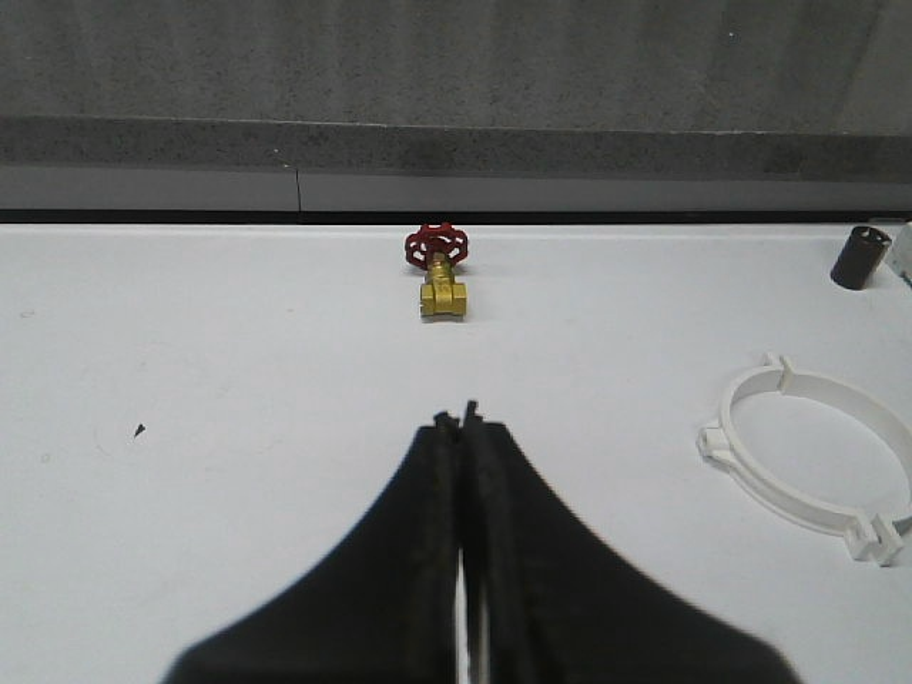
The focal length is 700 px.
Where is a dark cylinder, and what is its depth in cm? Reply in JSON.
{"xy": [862, 252], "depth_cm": 57.5}
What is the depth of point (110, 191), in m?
0.584
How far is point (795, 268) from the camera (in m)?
0.615
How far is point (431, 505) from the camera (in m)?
0.093
